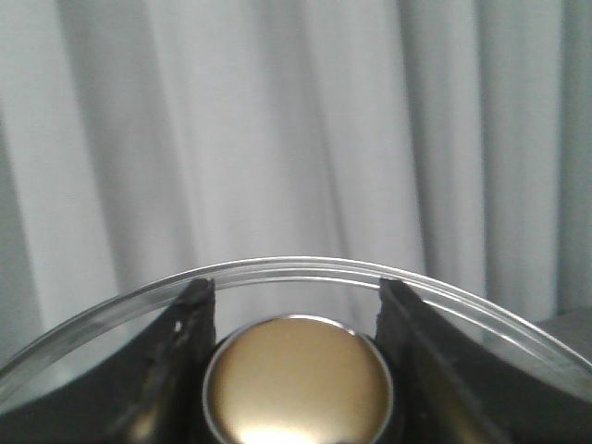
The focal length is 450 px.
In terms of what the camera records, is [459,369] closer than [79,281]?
Yes

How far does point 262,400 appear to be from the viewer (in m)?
0.084

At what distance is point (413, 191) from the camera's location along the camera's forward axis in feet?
1.966

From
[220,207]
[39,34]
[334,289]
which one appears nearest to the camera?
[39,34]

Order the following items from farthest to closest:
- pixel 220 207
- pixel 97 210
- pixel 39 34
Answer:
pixel 220 207 → pixel 97 210 → pixel 39 34

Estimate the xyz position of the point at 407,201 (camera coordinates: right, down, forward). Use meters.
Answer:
(0.145, -0.003, 0.597)

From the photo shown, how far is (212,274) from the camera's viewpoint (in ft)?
0.838

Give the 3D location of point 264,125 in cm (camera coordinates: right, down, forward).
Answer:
(-3.8, -9.1, 52.7)

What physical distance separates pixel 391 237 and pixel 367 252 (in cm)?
3.8

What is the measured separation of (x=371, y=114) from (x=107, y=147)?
0.307 m

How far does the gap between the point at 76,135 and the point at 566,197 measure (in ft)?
2.259

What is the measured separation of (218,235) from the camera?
551 mm

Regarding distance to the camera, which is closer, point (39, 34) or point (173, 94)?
point (39, 34)

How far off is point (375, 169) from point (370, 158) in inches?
0.62

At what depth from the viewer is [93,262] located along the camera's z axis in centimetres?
50.8

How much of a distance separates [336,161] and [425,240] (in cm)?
19.3

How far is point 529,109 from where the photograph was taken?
64.1 cm

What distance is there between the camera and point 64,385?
2.74 inches

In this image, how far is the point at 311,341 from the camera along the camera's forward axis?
0.311ft

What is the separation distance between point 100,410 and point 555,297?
808 millimetres

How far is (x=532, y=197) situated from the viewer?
677 mm

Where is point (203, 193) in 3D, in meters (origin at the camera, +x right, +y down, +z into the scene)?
(-0.110, -0.012, 0.537)
